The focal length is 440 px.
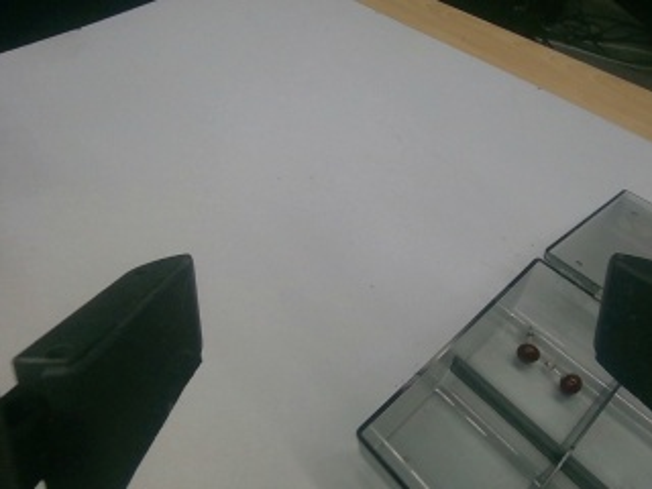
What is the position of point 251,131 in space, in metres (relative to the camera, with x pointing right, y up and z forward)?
(-0.060, 0.092, 0.362)

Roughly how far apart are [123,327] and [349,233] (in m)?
0.226

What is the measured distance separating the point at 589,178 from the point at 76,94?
1.436 feet

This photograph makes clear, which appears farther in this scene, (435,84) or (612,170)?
(435,84)

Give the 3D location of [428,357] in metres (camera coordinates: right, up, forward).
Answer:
(0.055, -0.060, 0.231)

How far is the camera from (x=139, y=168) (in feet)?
1.128

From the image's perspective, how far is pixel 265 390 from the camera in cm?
22.7

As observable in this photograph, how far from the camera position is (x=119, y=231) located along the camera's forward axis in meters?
0.304

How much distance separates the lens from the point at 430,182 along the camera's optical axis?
12.24 inches

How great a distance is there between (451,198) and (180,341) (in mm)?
250

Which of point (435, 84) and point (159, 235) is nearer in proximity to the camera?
point (159, 235)

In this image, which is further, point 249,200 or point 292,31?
point 292,31

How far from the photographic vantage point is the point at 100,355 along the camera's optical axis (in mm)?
62

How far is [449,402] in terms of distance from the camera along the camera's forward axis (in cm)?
21.1

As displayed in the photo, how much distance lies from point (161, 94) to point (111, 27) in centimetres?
16.3

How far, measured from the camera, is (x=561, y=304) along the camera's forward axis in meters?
0.237

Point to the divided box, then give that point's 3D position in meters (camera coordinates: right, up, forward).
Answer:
(487, 406), at (0.078, -0.078, 0.208)

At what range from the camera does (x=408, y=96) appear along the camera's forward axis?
0.378 meters
